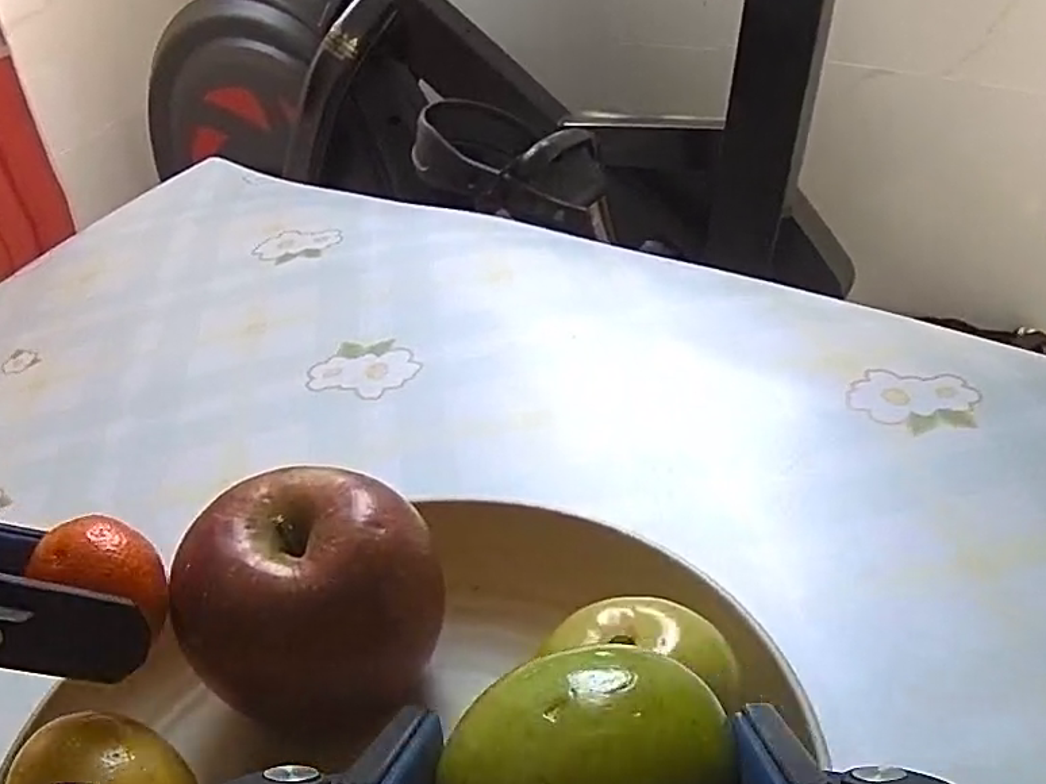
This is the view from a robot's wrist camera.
(1) When handing tools across in bottom-to-top image order, which of the green fruit at [591, 772] or the red apple at [306, 588] passes over last?
a: the green fruit
b: the red apple
Solution: b
(2) Sweeping the red apple at [306, 588] farther from the green fruit at [591, 772]: fingers go on which side of the red apple at [306, 588], right or left, in the camera view?
a: right
b: left
Solution: a
(3) Suppose someone rolled the exercise bike at [312, 57] directly at the green fruit at [591, 772]. Would it head toward the left or right of the photo?
a: left
b: right
Solution: b
(4) Is the red apple at [306, 588] most distant from the right or left edge of the photo?
a: right
b: left
Solution: a
